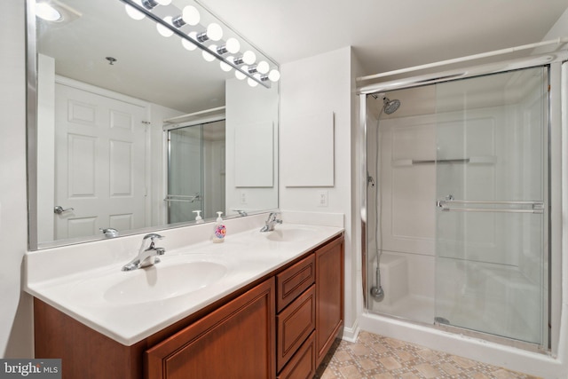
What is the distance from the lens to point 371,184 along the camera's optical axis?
86.0 inches

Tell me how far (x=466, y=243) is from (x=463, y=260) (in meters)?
0.13

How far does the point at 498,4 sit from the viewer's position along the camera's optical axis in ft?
4.60

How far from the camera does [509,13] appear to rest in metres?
1.47

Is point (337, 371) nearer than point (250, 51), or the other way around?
point (337, 371)

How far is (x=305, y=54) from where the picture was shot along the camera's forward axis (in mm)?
1938

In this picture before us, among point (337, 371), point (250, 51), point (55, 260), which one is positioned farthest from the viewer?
point (250, 51)

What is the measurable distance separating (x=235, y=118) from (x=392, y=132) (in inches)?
68.7

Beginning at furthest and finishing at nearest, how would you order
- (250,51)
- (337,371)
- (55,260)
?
(250,51)
(337,371)
(55,260)

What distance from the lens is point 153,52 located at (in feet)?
4.13

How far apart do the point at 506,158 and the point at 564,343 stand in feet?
3.85

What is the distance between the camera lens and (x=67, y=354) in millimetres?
688

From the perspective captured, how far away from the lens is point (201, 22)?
57.9 inches

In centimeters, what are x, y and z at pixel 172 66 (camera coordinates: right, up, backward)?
(-62, 68, -135)

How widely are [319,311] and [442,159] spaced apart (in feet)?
4.95

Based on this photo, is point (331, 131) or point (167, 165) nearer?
point (167, 165)

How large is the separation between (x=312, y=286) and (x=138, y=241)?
89 cm

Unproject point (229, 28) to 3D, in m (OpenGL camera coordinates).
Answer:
(-0.36, 1.07, -1.63)

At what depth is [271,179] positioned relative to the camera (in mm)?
2064

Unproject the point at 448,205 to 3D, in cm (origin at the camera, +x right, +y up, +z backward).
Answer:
(129, -13, -192)

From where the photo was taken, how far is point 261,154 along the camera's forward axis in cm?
200

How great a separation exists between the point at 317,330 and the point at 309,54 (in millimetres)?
1944

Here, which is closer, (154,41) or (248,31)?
(154,41)
